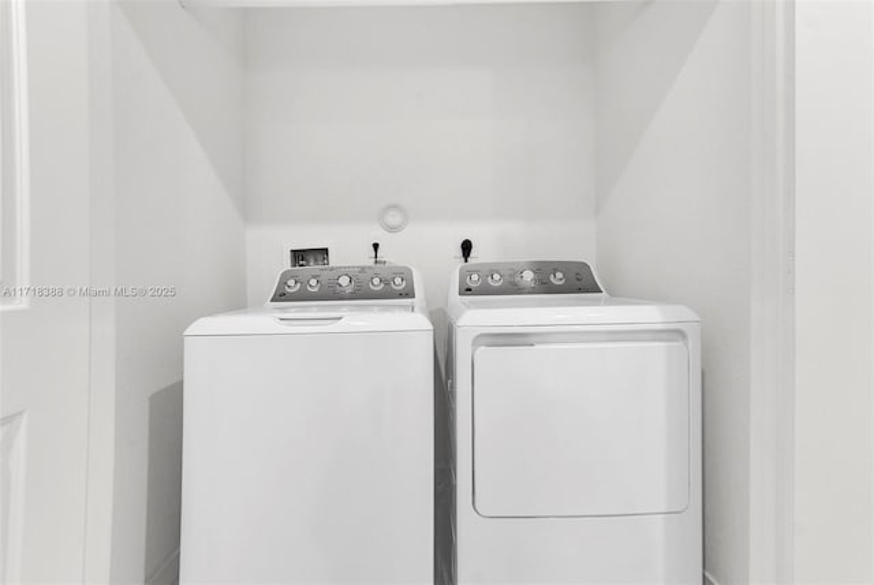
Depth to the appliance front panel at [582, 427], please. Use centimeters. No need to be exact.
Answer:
roughly 173 centimeters
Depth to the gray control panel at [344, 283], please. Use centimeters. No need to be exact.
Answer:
roughly 240 centimeters
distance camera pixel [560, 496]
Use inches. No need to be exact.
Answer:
roughly 68 inches
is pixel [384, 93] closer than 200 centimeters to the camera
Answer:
no
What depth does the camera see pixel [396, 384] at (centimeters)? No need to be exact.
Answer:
roughly 172 centimeters
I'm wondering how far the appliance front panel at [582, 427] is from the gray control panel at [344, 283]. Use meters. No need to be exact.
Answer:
roughly 1.13 meters
